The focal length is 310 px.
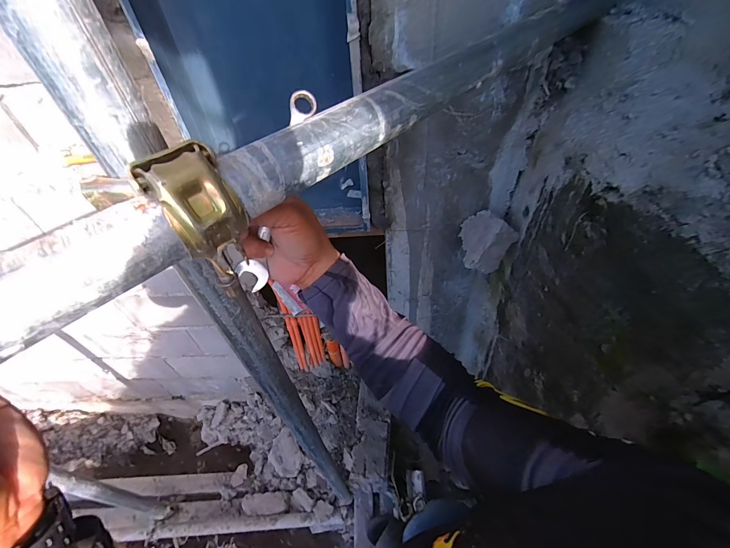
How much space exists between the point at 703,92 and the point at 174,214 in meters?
0.63

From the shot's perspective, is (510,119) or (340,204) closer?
(510,119)

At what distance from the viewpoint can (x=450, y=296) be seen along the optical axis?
104.2 cm

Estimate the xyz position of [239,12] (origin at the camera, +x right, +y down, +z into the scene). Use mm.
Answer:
(-252, -526, 632)

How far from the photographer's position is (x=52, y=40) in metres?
0.17

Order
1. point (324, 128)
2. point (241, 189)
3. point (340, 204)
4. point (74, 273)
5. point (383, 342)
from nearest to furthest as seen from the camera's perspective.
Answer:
point (74, 273), point (241, 189), point (324, 128), point (383, 342), point (340, 204)

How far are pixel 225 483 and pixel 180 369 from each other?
1.764 ft

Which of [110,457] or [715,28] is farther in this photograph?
[110,457]

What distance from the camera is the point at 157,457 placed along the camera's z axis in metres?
1.72

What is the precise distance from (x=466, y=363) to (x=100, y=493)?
1302 mm

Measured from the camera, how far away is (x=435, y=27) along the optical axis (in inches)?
20.47

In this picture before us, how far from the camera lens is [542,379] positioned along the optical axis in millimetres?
669

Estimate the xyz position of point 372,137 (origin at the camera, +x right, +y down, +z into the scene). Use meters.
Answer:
(0.006, -0.118, 0.270)

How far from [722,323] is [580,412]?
29.1cm

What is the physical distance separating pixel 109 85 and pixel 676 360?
0.56 m

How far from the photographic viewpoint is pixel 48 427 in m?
1.65

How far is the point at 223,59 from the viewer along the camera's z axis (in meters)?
0.69

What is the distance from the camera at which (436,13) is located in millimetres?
508

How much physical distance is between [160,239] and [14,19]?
122 mm

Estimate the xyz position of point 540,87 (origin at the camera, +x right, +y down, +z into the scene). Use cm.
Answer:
(32.4, -34.4, 57.8)

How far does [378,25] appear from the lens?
1.720ft

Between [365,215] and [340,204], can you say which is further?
[340,204]

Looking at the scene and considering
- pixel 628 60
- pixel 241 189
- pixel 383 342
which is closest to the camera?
pixel 241 189
